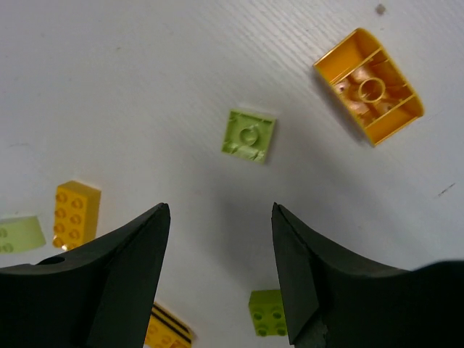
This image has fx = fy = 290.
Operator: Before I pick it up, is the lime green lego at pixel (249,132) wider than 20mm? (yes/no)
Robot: Yes
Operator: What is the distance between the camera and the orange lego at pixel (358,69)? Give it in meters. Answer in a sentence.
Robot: Relative to the camera, the orange lego at pixel (358,69) sits at a depth of 0.158m.
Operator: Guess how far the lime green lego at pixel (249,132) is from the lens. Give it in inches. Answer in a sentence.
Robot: In camera coordinates, the lime green lego at pixel (249,132) has a depth of 7.7in.
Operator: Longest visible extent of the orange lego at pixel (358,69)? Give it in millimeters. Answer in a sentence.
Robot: The physical length of the orange lego at pixel (358,69) comes to roughly 63mm.
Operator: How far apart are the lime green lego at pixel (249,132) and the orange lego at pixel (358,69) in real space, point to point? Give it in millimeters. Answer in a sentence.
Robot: In the real scene, the lime green lego at pixel (249,132) and the orange lego at pixel (358,69) are separated by 76mm, point to point.
